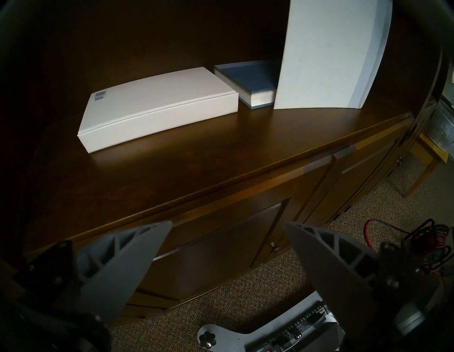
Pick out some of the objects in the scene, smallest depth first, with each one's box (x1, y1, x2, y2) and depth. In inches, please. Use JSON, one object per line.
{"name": "white box", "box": [77, 67, 238, 153], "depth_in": 8.7}
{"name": "white box", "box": [274, 0, 392, 109], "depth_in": 9.0}
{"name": "wooden cabinet", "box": [129, 153, 332, 308], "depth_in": 10.4}
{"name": "blue book", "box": [215, 60, 281, 109], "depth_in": 11.6}
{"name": "wooden cabinet", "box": [298, 116, 414, 227], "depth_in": 12.0}

